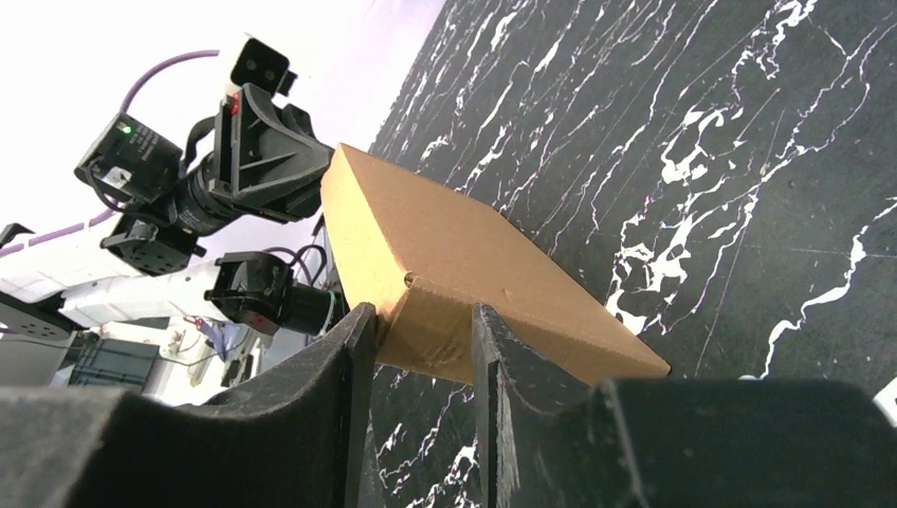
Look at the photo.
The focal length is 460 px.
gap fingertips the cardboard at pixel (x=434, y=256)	0.029 metres
